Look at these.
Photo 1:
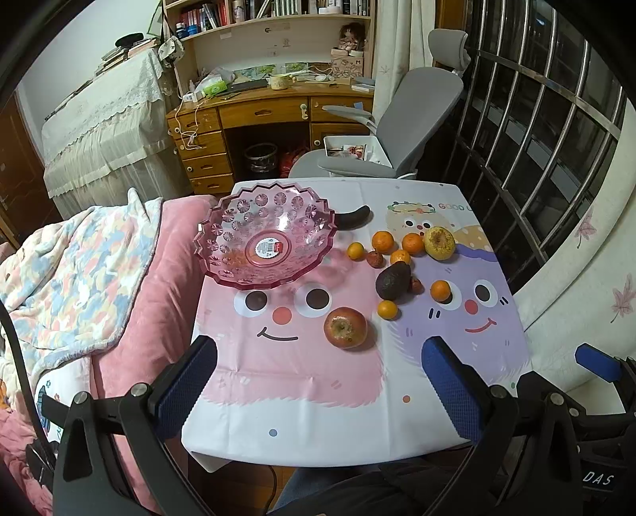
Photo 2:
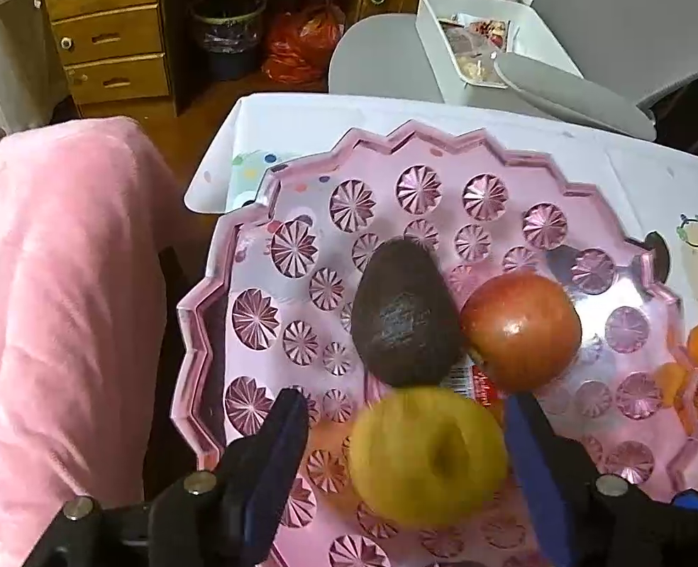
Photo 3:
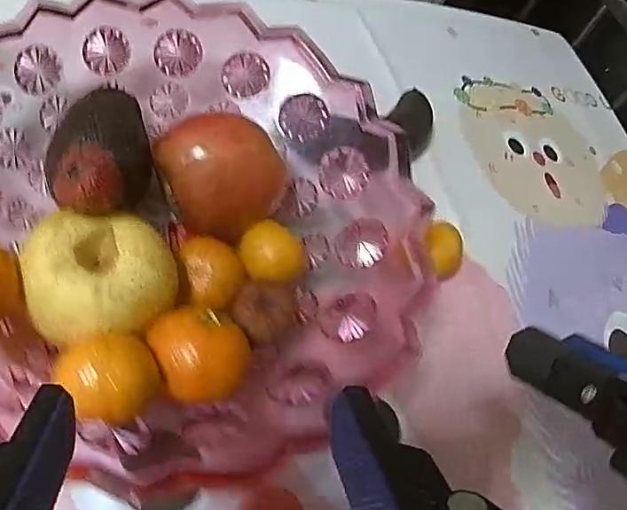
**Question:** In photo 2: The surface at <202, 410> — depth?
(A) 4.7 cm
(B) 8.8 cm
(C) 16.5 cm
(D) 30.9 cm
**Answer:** (C) 16.5 cm

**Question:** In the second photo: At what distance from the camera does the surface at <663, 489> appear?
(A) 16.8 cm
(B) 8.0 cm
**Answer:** (A) 16.8 cm

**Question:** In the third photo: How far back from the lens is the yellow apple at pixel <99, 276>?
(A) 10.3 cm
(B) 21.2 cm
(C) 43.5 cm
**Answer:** (B) 21.2 cm

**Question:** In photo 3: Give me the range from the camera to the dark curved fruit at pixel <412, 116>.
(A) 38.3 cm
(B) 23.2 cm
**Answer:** (A) 38.3 cm

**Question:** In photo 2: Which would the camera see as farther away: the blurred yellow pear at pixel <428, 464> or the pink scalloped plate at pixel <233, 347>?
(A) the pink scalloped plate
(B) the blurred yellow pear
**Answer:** (A) the pink scalloped plate

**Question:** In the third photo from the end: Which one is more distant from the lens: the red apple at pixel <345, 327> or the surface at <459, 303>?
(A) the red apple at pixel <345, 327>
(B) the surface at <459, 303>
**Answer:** (B) the surface at <459, 303>

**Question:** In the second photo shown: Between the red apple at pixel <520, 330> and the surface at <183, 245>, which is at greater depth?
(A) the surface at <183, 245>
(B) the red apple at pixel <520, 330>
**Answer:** (A) the surface at <183, 245>

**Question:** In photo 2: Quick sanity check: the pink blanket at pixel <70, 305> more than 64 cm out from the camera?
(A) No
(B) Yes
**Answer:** (A) No

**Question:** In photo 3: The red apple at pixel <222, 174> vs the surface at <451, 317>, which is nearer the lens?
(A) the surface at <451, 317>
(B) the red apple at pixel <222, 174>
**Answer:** (B) the red apple at pixel <222, 174>

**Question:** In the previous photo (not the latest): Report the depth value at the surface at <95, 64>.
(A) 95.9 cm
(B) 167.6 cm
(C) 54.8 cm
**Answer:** (A) 95.9 cm

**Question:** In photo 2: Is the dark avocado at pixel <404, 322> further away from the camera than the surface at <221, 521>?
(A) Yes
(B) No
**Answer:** (A) Yes

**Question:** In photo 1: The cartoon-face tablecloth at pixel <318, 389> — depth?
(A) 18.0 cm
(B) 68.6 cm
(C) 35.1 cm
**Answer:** (C) 35.1 cm

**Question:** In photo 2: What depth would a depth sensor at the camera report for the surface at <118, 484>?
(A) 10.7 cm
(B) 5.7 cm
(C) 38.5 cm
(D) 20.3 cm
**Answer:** (C) 38.5 cm

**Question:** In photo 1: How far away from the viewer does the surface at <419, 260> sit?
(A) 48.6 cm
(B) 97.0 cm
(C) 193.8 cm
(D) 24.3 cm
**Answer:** (A) 48.6 cm

